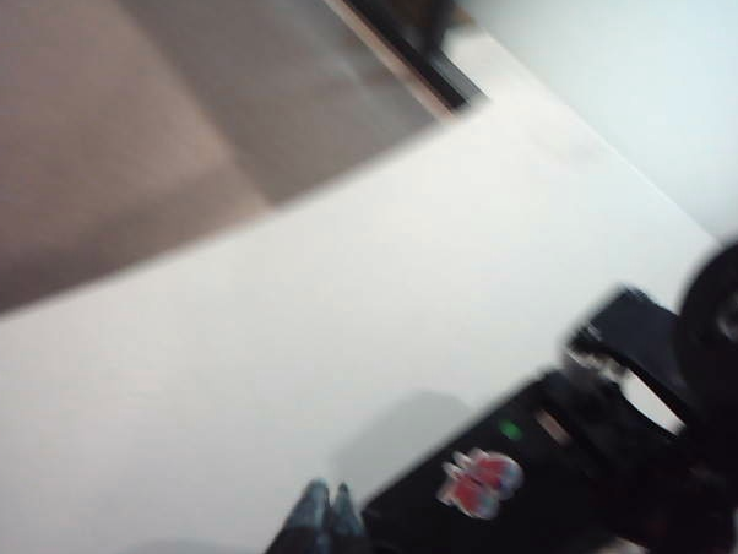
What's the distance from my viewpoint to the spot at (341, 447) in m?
approx. 0.33 m
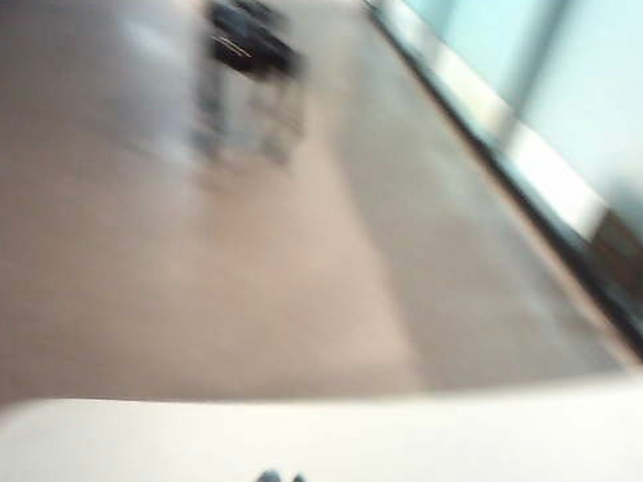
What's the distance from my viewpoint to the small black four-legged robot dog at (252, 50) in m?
approx. 1.96 m
